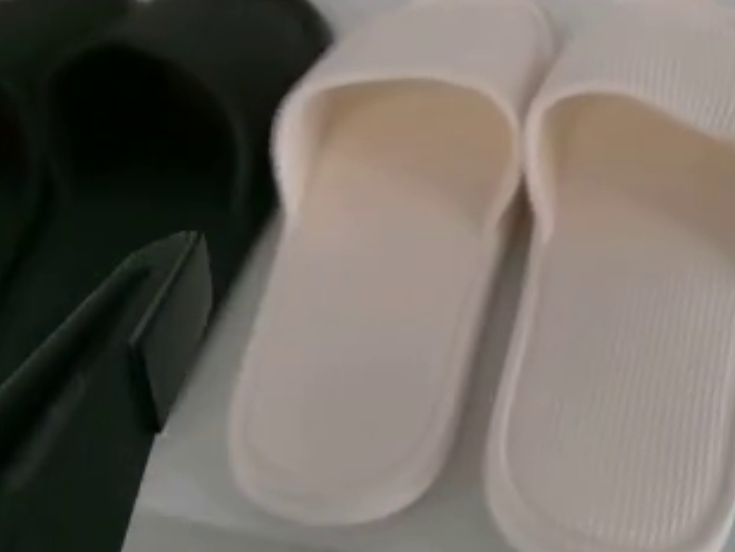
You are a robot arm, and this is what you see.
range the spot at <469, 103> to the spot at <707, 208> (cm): 10.2
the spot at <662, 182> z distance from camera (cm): 27.3
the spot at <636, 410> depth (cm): 24.1
